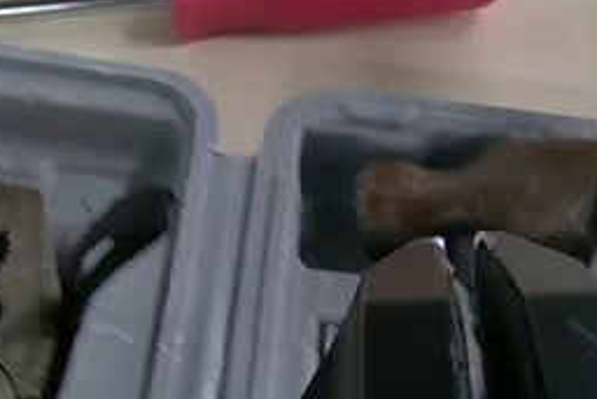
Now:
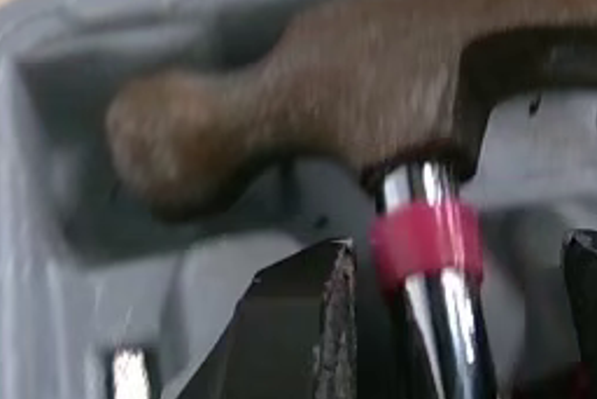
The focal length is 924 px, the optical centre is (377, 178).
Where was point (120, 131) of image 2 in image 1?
[364, 186]
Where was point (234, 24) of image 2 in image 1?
[445, 143]
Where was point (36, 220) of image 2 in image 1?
[299, 226]
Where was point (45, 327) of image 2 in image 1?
[296, 291]
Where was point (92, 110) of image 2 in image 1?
[342, 173]
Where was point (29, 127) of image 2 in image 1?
[306, 170]
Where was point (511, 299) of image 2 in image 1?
hidden
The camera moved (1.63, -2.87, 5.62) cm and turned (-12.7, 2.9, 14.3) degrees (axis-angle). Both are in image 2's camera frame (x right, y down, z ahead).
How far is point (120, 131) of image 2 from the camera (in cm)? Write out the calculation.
In image 1: (364, 186)
Lens distortion: small
Without the rotation = (364, 186) rotated by (12.7, -2.9, -14.3) degrees = (293, -11)
Disparity in x = 293 - 120 = 173 px
Pixels from centre = 293 - 377 = -84 px
Depth = (focal length · move right - pixels from centre · move ahead) / disparity = (924 · 1.63 - (-84) · 5.62) / 173 = (1506.12 - (-472.08)) / 173 = 1978.2 / 173 = 11.4 cm
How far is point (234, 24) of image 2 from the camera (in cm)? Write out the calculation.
In image 1: (445, 143)
Lens distortion: small
Without the rotation = (445, 143) rotated by (12.7, -2.9, -14.3) degrees = (363, -75)
Disparity in x = 363 - 234 = 129 px
Pixels from centre = 363 - 377 = -14 px
Depth = (focal length · move right - pixels from centre · move ahead) / disparity = (924 · 1.63 - (-14) · 5.62) / 129 = (1506.12 - (-78.68)) / 129 = 1584.8 / 129 = 12.3 cm
